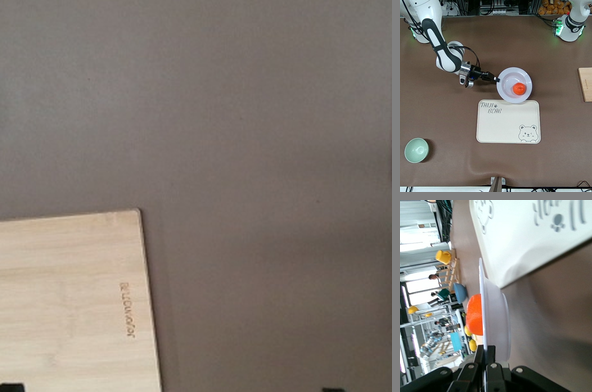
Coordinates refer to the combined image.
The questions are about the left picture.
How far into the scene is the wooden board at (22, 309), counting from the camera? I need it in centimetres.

Looks like 58.4cm.

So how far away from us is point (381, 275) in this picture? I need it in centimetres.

About 58.3cm from the camera.

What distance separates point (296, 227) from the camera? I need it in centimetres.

Roughly 57.5cm.

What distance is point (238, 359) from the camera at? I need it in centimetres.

Looks like 60.2cm.

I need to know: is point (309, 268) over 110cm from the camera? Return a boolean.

false

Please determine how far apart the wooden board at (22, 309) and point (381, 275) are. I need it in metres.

It's about 0.427m.

